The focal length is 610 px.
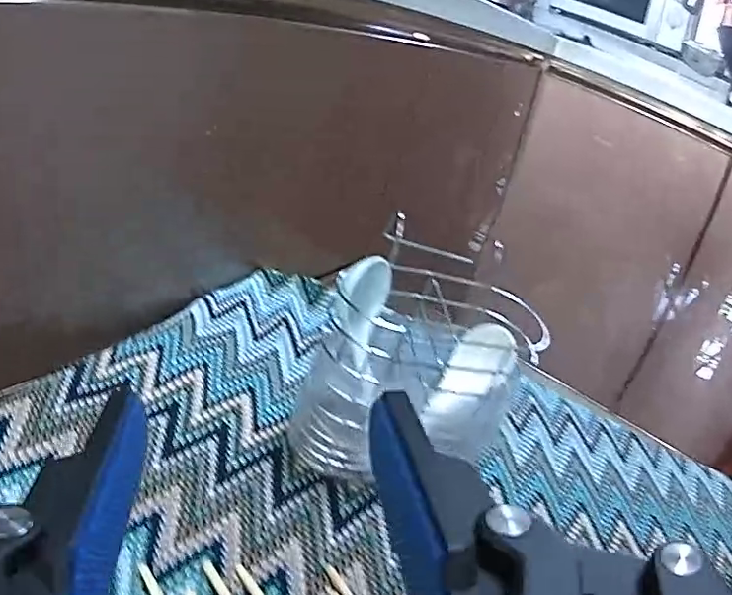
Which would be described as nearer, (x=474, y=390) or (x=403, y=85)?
(x=474, y=390)

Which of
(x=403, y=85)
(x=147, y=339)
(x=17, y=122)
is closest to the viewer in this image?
(x=17, y=122)

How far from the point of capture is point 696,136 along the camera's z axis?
1066 mm

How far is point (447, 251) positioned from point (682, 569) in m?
1.10

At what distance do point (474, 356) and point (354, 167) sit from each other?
36.4cm

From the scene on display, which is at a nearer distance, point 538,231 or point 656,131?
point 656,131

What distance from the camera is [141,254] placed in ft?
1.52

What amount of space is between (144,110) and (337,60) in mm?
235

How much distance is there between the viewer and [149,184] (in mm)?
435

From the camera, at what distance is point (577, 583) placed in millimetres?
73

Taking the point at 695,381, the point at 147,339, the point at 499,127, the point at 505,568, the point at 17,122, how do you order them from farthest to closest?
the point at 695,381, the point at 499,127, the point at 147,339, the point at 17,122, the point at 505,568

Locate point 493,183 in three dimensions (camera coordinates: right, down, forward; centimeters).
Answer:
(26.4, -22.7, 120.7)

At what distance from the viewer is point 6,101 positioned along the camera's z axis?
29.5cm

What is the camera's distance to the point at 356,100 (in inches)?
24.55

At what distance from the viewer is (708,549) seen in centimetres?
43.2

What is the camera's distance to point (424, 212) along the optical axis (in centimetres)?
95.1

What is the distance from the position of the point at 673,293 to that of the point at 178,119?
1.11 m

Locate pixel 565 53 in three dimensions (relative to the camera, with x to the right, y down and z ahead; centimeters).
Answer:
(43.8, -49.6, 116.0)

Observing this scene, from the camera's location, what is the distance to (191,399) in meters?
0.43

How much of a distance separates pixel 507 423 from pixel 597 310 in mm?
857

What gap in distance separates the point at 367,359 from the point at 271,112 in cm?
26.6

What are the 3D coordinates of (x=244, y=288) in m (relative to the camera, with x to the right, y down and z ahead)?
(-0.118, -0.009, 0.584)

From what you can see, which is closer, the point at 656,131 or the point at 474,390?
the point at 474,390
